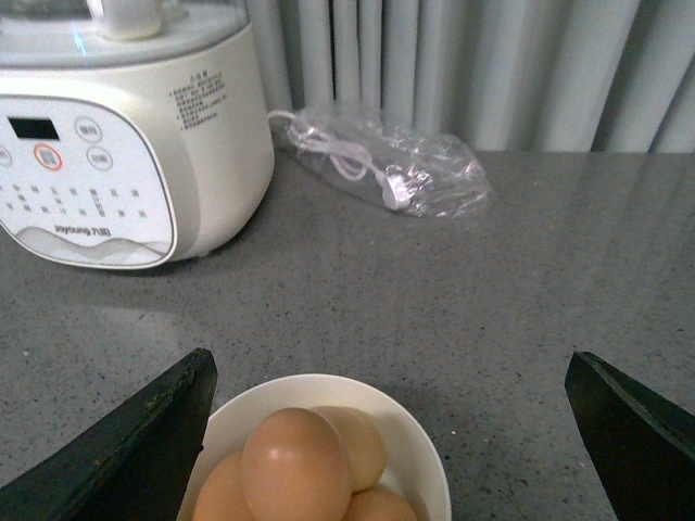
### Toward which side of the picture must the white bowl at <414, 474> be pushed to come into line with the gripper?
Left.

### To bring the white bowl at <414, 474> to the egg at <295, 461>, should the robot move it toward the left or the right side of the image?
Left.

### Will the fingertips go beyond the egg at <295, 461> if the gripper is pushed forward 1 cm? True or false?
False.

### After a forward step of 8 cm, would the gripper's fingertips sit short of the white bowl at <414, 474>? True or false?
False.

